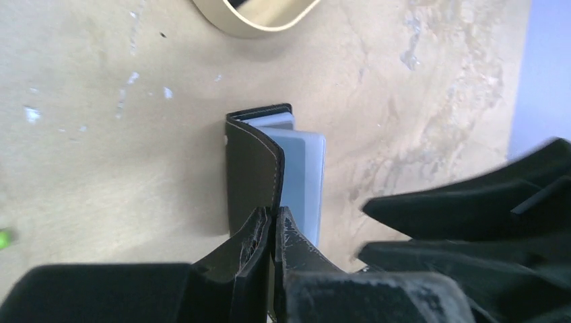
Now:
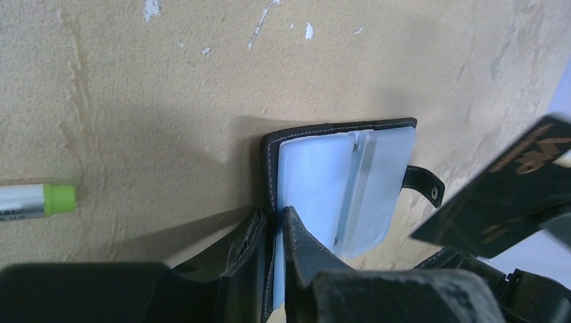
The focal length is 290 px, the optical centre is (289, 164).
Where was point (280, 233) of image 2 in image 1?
moved
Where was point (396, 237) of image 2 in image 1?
[344, 229]
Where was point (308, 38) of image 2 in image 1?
[168, 97]
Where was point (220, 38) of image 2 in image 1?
[92, 118]
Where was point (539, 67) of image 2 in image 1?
[481, 42]
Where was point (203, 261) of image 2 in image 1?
on the gripper
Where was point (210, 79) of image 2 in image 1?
[93, 145]
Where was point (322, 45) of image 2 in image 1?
[184, 98]
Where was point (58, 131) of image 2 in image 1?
out of view
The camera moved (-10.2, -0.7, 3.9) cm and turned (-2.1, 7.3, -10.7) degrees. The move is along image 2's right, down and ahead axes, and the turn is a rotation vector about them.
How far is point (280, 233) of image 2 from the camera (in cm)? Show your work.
Match in image 1: it moved, so can't triangulate
Estimated depth ≈ 15.0 cm
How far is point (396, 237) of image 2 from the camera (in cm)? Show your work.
Match in image 1: (344, 229)
Lens distortion: small
Without the rotation = (344, 229) rotated by (2.1, -7.3, 10.7) degrees = (295, 223)
Disparity in x = 295 - 396 = -101 px
Pixels from centre = 295 - 289 = 6 px
Depth = (focal length · move right - pixels from centre · move ahead) / disparity = (290 · (-10.2) - 6 · 3.9) / (-101) = (-2958 - 23.4) / (-101) = -2981.4 / (-101) = 29.5 cm
